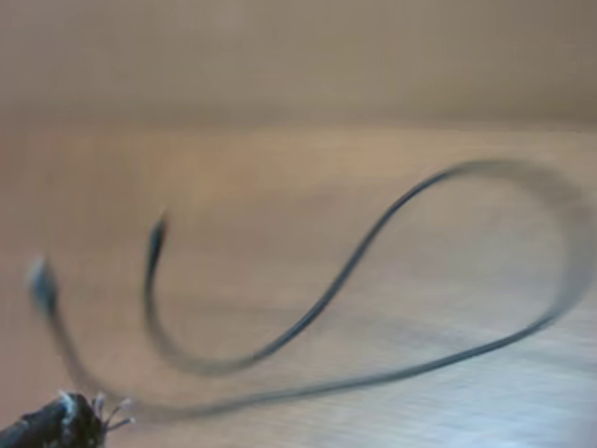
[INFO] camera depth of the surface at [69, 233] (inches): 19.8
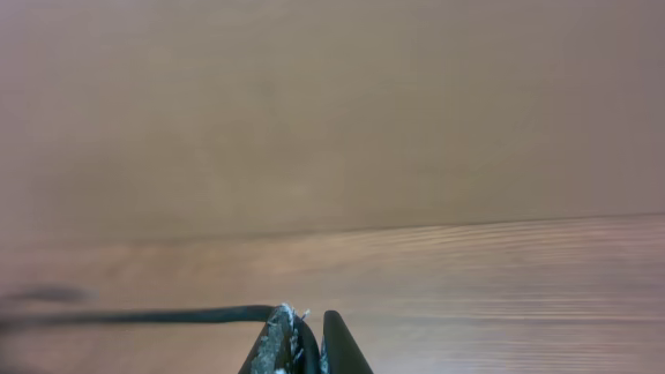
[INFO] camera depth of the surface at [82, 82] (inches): 19.3
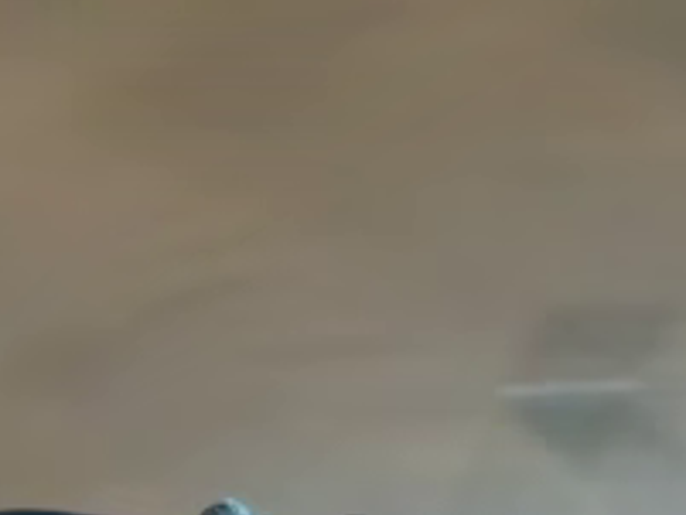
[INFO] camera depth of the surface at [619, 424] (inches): 20.3
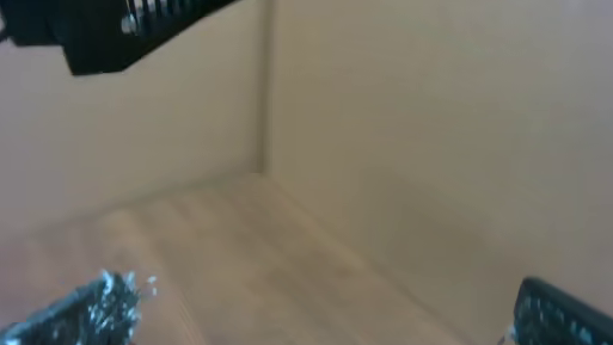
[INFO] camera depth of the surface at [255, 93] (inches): 43.6
